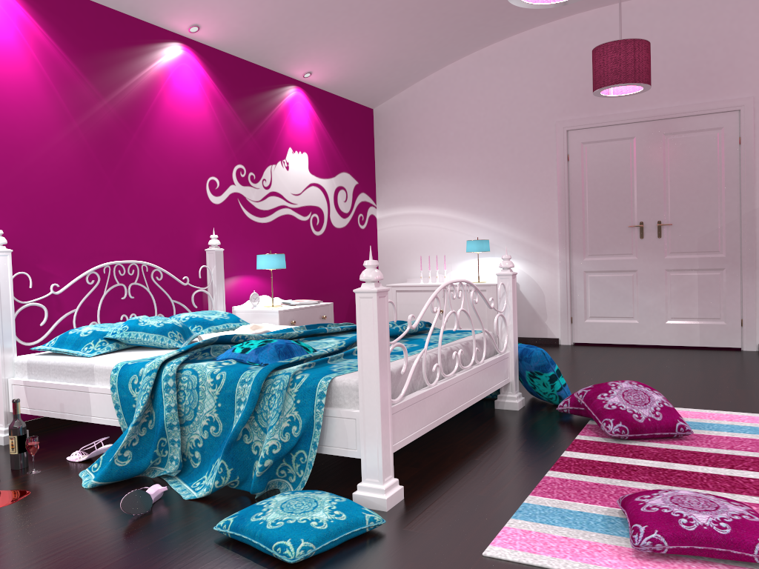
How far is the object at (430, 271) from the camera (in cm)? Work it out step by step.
Edge pixels: (437, 255), (437, 283)
True size: about 28.0 cm
Size in the image = 283 - 255 = 28 px
Focal length: about 660 px
Depth = focal length * true size / size in the image = 660 * 28.0 / 28 = 660.0 cm
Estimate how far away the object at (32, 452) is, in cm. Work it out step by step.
Edge pixels: (32, 435), (33, 474)
True size: about 17.0 cm
Size in the image = sqrt((33 - 32)^2 + (474 - 435)^2) = 39 px
Depth = focal length * true size / size in the image = 660 * 17.0 / 39 = 287.7 cm
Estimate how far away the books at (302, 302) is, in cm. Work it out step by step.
Edge pixels: (281, 302), (322, 301)
True size: about 33.3 cm
Size in the image = sqrt((322 - 281)^2 + (302 - 301)^2) = 41 px
Depth = focal length * true size / size in the image = 660 * 33.3 / 41 = 536.0 cm
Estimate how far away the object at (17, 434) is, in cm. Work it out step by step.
Edge pixels: (18, 398), (18, 469)
True size: about 31.6 cm
Size in the image = 469 - 398 = 71 px
Depth = focal length * true size / size in the image = 660 * 31.6 / 71 = 293.7 cm
